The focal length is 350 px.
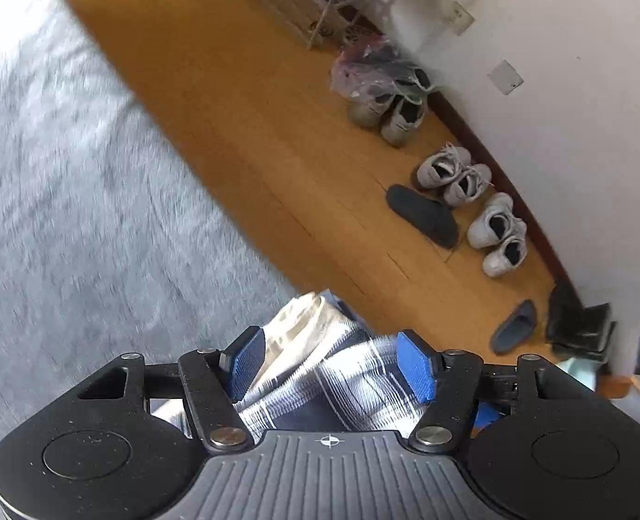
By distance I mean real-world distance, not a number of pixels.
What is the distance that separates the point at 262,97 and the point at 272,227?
363 mm

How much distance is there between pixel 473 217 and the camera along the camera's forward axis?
1.030 m

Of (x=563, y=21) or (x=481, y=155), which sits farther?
(x=481, y=155)

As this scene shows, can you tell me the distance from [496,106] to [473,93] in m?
0.081

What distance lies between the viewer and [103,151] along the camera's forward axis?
0.273 metres

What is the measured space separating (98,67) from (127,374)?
0.371 m

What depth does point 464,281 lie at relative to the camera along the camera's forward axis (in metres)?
0.991

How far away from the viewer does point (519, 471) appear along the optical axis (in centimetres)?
4.8

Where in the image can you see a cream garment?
(299, 324)

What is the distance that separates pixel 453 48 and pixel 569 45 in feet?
1.173

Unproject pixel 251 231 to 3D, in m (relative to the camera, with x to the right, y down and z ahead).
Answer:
(-0.159, -0.066, 0.806)

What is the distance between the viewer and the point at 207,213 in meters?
0.305

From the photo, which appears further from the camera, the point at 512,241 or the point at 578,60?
the point at 512,241

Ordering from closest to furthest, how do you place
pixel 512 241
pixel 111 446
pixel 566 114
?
pixel 111 446, pixel 566 114, pixel 512 241

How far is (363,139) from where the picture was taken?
3.082 ft

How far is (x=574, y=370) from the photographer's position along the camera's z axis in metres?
1.071

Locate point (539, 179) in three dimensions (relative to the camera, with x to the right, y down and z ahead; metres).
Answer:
(0.702, -0.258, 0.941)

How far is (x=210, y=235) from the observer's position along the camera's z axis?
30.1 centimetres
